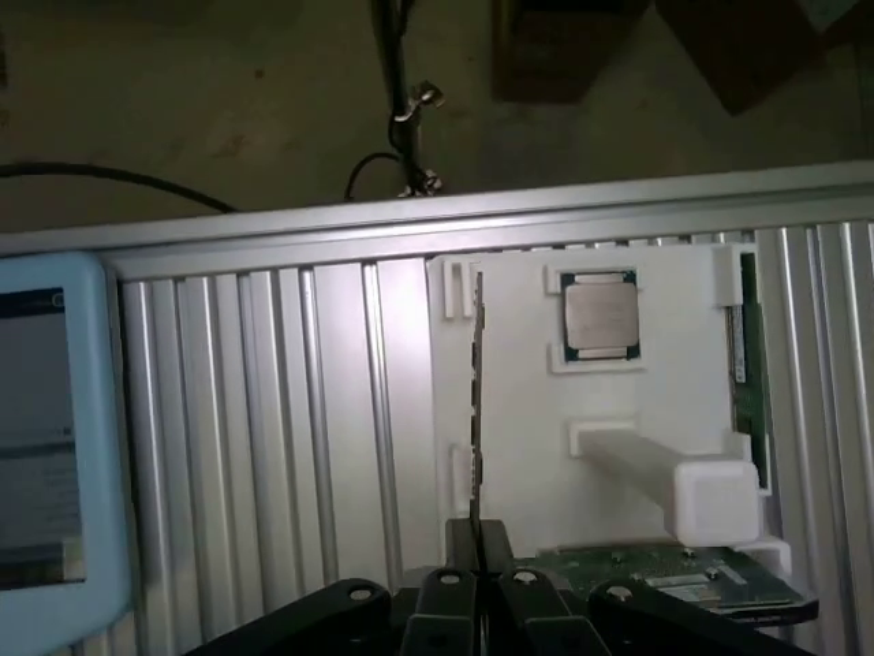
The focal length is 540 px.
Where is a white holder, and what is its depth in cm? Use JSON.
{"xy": [526, 397], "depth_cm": 32.6}
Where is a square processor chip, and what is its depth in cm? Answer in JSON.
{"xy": [601, 319], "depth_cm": 31.5}
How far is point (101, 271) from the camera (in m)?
0.305
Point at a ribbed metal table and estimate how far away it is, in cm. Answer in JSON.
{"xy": [261, 453], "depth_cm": 33.2}
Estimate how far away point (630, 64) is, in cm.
122.9
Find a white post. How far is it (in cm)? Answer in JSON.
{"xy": [676, 484], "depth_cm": 18.7}
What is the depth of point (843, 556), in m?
0.331
